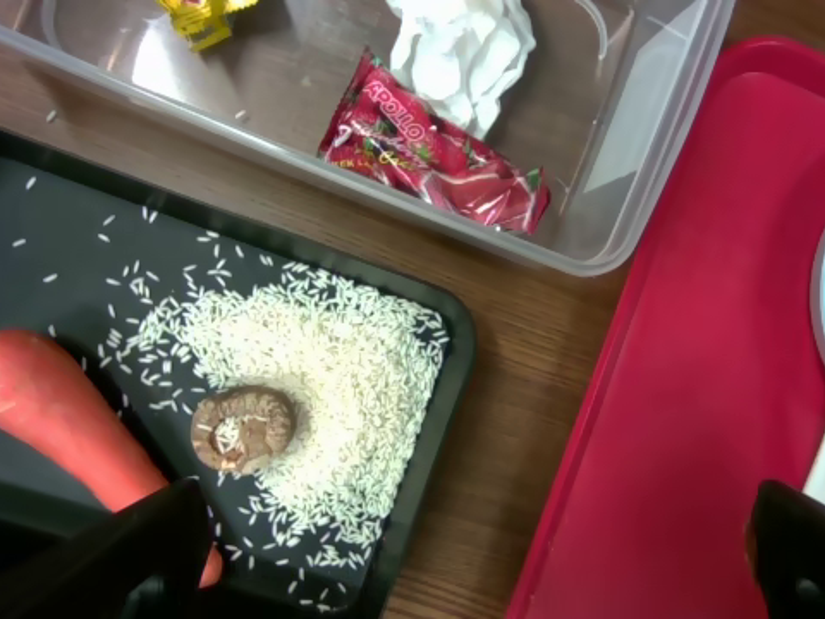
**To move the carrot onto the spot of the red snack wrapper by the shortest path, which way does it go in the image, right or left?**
right

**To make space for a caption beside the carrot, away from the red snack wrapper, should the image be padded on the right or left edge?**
left

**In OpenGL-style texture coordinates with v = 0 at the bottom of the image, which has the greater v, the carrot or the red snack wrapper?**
the red snack wrapper

